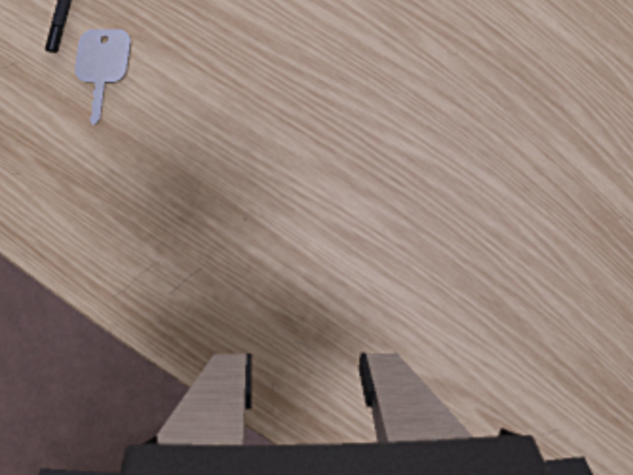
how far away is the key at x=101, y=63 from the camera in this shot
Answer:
I'd say 25.0 cm.
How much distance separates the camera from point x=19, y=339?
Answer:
The camera is 98.0 cm from point x=19, y=339.
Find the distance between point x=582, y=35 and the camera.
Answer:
Roughly 25.5 cm.
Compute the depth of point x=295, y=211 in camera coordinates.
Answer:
Estimated at 25.8 cm.
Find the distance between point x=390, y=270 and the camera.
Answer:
Somewhere near 26.0 cm.
